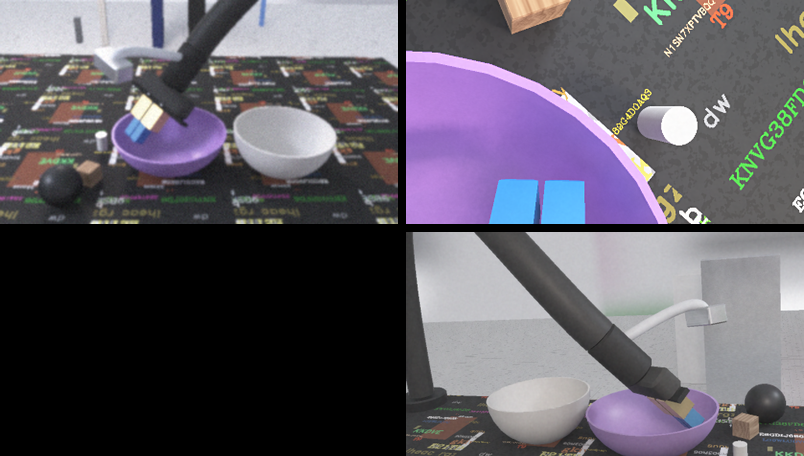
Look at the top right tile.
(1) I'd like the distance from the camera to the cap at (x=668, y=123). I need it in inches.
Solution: Looks like 5.7 inches.
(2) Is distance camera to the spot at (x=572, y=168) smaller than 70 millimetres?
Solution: no
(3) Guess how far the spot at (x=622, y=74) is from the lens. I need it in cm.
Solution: That's 16.7 centimetres.
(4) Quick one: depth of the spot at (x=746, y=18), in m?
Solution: It's 0.186 metres away.
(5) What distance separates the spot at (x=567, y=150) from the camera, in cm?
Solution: Close to 12.8 centimetres.
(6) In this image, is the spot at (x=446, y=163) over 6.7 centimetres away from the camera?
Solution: yes
